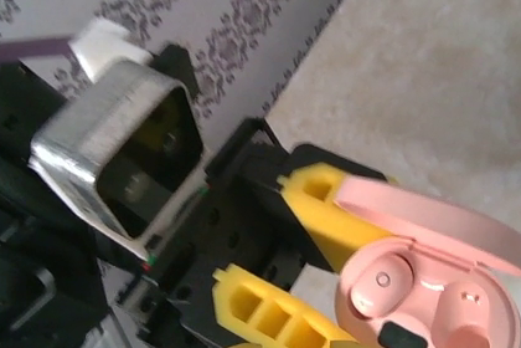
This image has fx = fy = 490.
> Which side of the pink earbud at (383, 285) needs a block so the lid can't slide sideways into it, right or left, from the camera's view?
right
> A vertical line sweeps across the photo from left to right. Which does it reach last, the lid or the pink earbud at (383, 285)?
the lid
